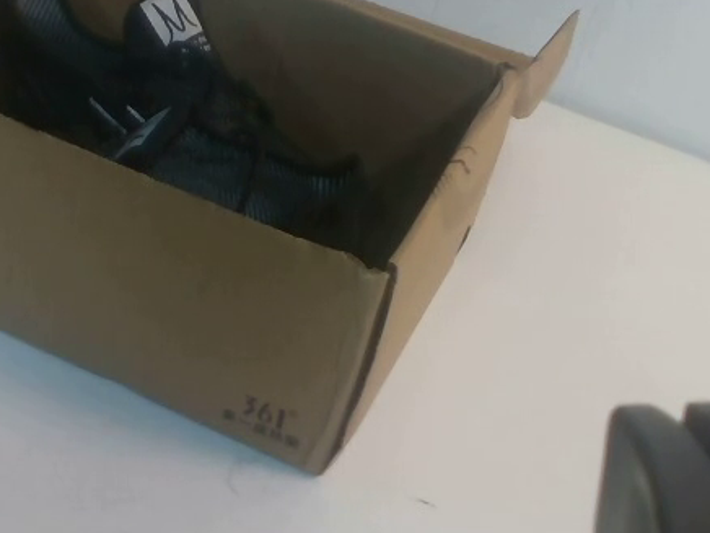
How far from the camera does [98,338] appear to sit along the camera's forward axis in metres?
0.447

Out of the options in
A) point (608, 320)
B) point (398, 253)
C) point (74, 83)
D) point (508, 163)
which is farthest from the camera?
point (508, 163)

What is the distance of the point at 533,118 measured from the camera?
779 mm

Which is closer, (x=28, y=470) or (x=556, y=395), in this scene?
(x=28, y=470)

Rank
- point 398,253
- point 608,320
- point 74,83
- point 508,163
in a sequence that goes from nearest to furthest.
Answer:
point 398,253 → point 74,83 → point 608,320 → point 508,163

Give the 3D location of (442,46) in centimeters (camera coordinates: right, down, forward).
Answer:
(4.8, -12.2, 55.0)

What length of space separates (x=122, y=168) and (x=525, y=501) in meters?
0.241

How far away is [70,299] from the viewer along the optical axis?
1.435 ft

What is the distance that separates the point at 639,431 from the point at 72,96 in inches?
18.19

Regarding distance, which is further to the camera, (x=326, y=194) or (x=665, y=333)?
(x=665, y=333)

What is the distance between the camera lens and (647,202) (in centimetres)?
71.7

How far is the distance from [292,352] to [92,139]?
195 mm

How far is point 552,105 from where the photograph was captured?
80.8 centimetres

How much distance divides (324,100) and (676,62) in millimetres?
332

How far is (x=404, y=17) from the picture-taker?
2.517 ft

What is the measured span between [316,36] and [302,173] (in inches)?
3.79

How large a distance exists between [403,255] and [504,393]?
0.572 feet

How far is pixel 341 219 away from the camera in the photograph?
52.2cm

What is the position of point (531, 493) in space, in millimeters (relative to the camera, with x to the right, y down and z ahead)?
(83, 107, 468)

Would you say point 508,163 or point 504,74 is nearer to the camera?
point 504,74

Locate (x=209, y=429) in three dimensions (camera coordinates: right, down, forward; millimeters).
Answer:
(-67, 76, 449)

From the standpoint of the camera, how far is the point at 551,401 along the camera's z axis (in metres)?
0.523

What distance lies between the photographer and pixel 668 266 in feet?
2.157
